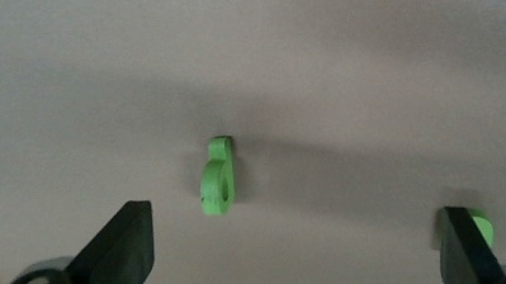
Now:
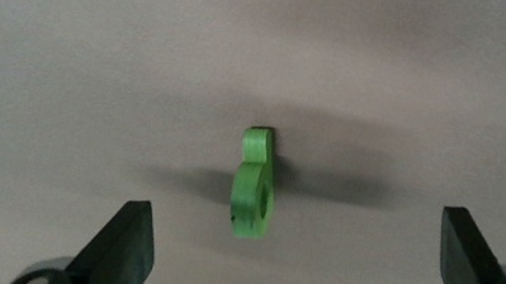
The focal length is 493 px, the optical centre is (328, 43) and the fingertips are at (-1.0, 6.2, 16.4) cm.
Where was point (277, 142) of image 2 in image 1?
[235, 144]
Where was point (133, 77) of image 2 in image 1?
[117, 86]
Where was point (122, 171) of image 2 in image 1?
[107, 156]
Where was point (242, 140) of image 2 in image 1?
[207, 145]
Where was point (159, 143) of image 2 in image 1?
[142, 137]
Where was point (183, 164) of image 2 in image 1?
[159, 151]
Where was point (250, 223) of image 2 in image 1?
[216, 204]
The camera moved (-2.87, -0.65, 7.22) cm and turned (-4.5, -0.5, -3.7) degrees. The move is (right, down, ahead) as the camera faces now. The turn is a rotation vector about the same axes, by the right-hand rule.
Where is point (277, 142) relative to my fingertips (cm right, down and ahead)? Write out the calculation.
Match in image 1: (235, 144)
Lens distortion: small
Corrected for the turn = (235, 144) rotated by (4.5, 0.5, 3.7) degrees = (236, 98)
Parallax in y = 98 − 142 = -44 px
Pixels from centre = 98 − 43 = 55 px
Depth = (focal length × move down − pixels from centre × move ahead) ÷ parallax = (493 × (-0.65) − 55 × 7.22) ÷ (-44) = (-320.45 − 397.1) ÷ (-44) = -717.55 ÷ (-44) = 16.3 cm
Right of the camera = (x − centre x) × depth ÷ focal length = (277 − 328) × 16.3 ÷ 493 = -1.7 cm
Down from the camera = (y − centre y) × depth ÷ focal length = (142 − 43) × 16.3 ÷ 493 = 3.3 cm
From the fingertips = (right, down, depth) − fingertips = (-1.7, 3.3, 16.3) − (-1.0, 6.2, 16.4) = (-0.7, -2.9, -0.1) cm
If I closed now, would that point be between the fingertips? no
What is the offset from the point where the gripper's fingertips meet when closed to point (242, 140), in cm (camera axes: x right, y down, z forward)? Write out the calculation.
Match in image 1: (207, 145)
Lens distortion: small
Corrected for the turn = (207, 145) rotated by (4.5, 0.5, 3.7) degrees = (208, 97)
Parallax in y = 97 − 140 = -43 px
Pixels from centre = 97 − 43 = 54 px
Depth = (focal length × move down − pixels from centre × move ahead) ÷ parallax = (493 × (-0.65) − 54 × 7.22) ÷ (-43) = (-320.45 − 389.88) ÷ (-43) = -710.33 ÷ (-43) = 16.5 cm
Right of the camera = (x − centre x) × depth ÷ focal length = (242 − 328) × 16.5 ÷ 493 = -2.9 cm
Down from the camera = (y − centre y) × depth ÷ focal length = (140 − 43) × 16.5 ÷ 493 = 3.2 cm
From the fingertips = (right, down, depth) − fingertips = (-2.9, 3.2, 16.5) − (-1.0, 6.2, 16.4) = (-1.9, -3.0, 0.1) cm
If I closed now, would that point be between the fingertips? no
